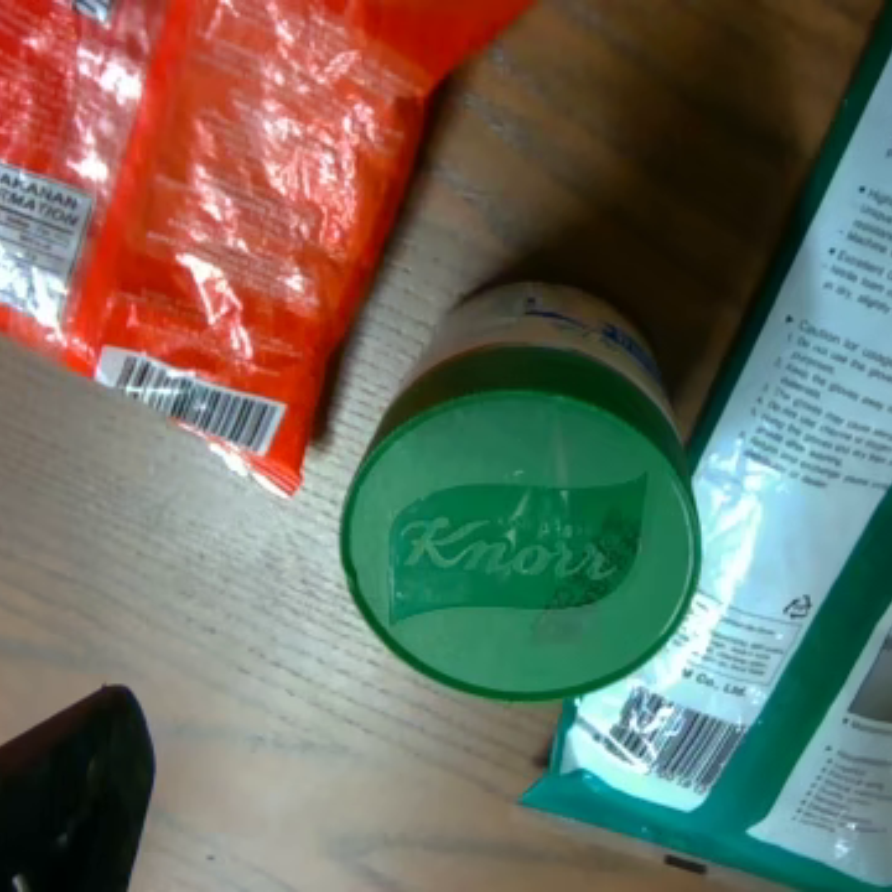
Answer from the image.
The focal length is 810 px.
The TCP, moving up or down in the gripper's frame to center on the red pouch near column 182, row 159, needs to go 5.5 centimeters up.
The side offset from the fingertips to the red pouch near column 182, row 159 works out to 7.5 centimeters left.
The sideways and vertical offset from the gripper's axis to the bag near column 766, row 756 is 7.1 centimeters right and 11.9 centimeters down.
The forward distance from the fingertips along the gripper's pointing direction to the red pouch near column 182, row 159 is 10.4 centimeters.
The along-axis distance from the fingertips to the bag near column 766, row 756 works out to 11.3 centimeters.
